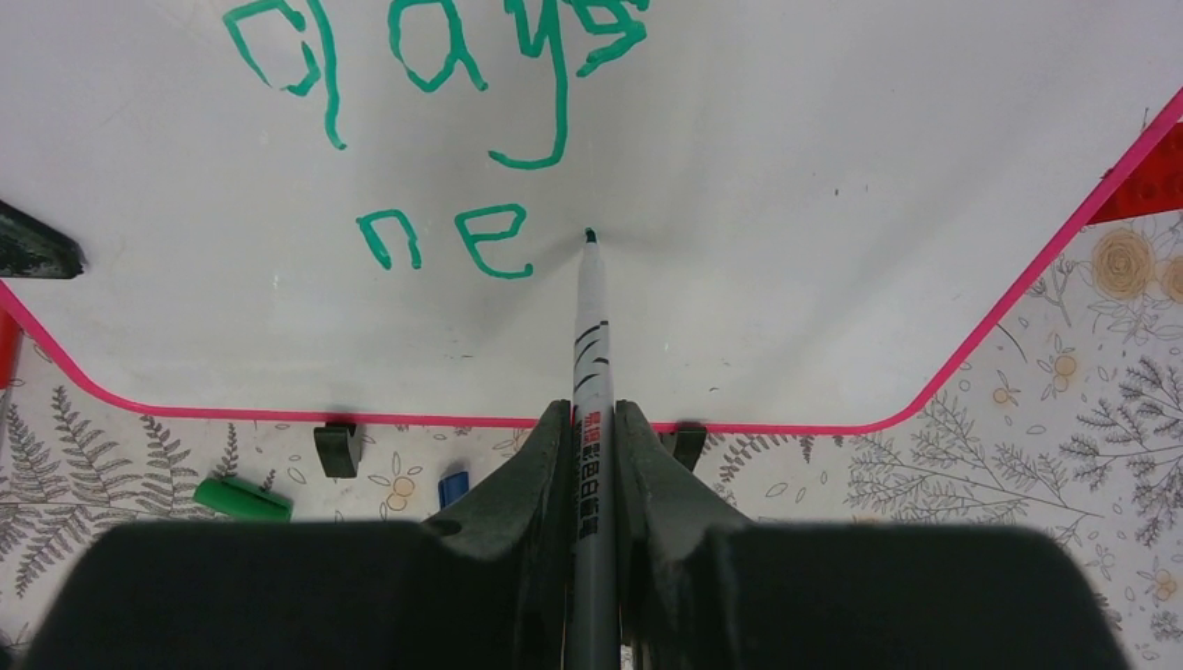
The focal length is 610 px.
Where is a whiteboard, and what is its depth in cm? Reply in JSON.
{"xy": [823, 161], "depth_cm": 16.9}
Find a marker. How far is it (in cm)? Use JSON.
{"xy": [593, 634], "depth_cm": 9.0}
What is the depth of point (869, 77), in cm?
15.2
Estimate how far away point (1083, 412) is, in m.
0.330
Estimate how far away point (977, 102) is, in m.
0.157
